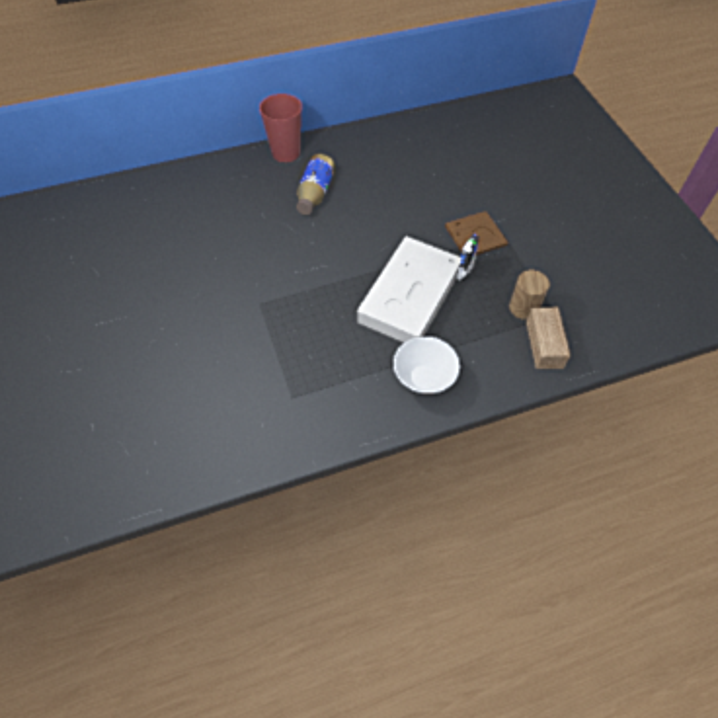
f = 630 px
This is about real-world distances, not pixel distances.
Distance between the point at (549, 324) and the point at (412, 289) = 9.4 inches
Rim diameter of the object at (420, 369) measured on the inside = 3.9 inches
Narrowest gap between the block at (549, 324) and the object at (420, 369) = 5.4 inches
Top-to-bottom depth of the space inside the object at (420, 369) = 1.6 inches
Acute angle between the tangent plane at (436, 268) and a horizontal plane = 0°
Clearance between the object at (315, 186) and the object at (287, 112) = 1.9 inches
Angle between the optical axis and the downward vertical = 32°
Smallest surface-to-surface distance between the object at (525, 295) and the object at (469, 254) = 3.6 inches
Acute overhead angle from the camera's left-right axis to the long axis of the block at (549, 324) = 88°
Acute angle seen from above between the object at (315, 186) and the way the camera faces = 14°
